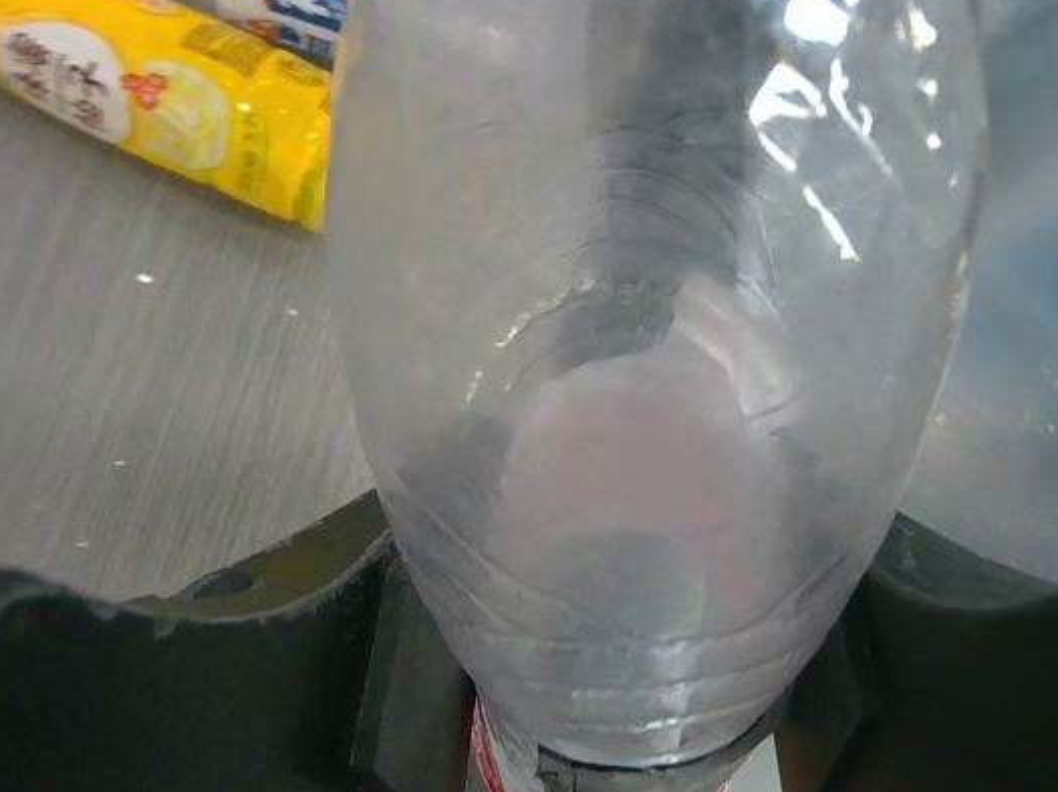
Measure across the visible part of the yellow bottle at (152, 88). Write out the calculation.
Actual size: about 6.2 cm
Endpoints: (127, 149), (187, 8)
Apparent size = sqrt((187 - 127)^2 + (149 - 8)^2) = 153 px
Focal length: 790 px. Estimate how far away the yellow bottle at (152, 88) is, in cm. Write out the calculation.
Depth = focal length * actual size / apparent size = 790 * 6.2 / 153 = 32.0 cm
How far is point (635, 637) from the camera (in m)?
0.076
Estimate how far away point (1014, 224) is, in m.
0.613
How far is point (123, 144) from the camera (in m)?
0.320
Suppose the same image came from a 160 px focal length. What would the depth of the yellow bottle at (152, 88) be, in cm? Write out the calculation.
Depth = focal length * actual size / apparent size = 160 * 6.2 / 153 = 6.5 cm
